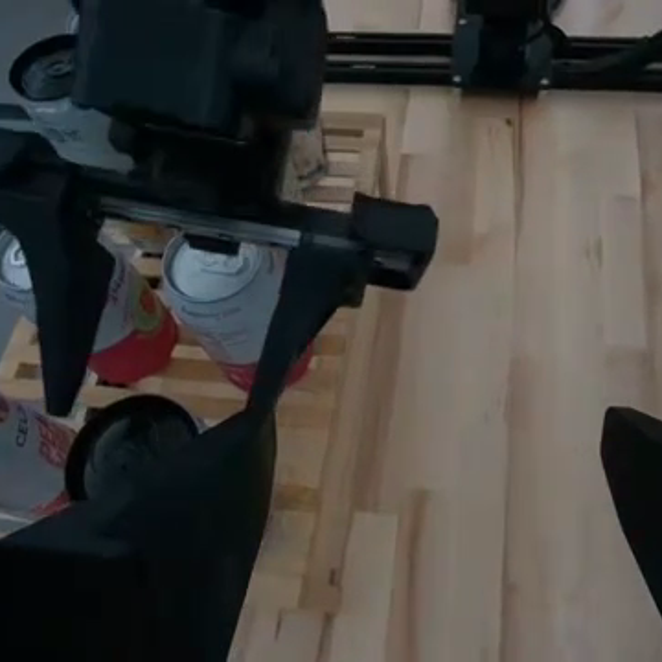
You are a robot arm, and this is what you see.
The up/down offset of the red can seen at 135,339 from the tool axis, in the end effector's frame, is 8 cm down.
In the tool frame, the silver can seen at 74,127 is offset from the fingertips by 20 cm to the left, 5 cm up and 27 cm forward.
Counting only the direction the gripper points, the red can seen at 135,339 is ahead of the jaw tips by 26 cm.
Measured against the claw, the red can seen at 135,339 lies left.
